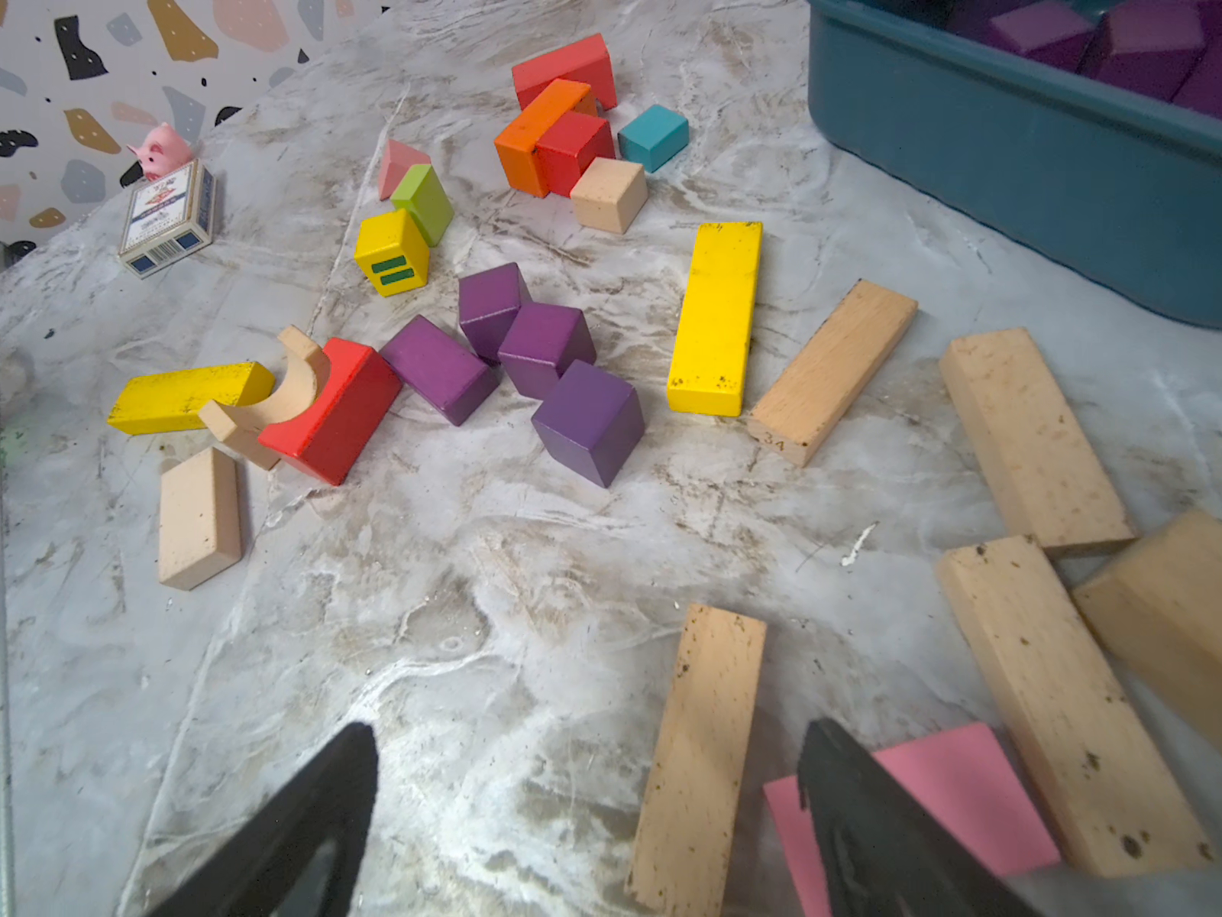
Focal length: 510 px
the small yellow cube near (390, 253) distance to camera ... 27.3 cm
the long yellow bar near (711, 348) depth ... 20.8 cm
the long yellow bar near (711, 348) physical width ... 2.9 cm
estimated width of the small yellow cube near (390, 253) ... 3.8 cm
